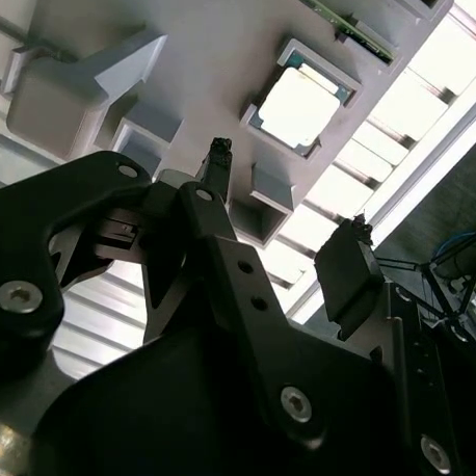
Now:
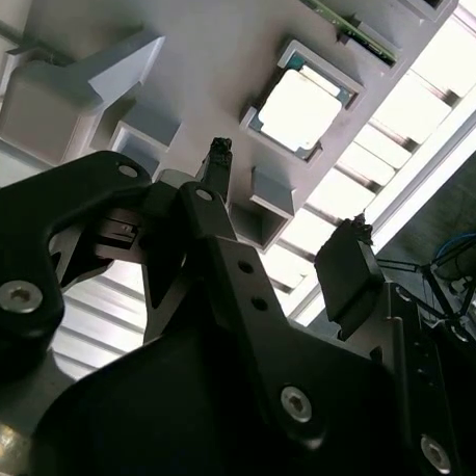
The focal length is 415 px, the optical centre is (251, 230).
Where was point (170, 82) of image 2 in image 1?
[172, 80]
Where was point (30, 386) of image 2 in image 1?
on the gripper
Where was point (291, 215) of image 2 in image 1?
[290, 210]
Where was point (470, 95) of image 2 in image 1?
[466, 92]
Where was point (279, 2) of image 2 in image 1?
[278, 2]
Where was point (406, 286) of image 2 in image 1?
[406, 285]
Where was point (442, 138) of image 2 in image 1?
[438, 135]
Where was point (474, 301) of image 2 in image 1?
[473, 300]
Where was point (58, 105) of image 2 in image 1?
[66, 100]
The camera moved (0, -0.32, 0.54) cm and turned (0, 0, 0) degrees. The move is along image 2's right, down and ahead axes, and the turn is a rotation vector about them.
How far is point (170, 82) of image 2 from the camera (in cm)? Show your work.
In image 1: (172, 80)
Lens distortion: small
Without the rotation = (172, 80) rotated by (0, 0, 0) degrees = (172, 80)
Parallax in x = 172 − 170 = 2 px, too small to triangulate
Depth ≈ 27.0 cm
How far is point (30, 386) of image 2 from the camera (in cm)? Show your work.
In image 1: it moves with the camera, so can't triangulate
Depth ≈ 6.2 cm
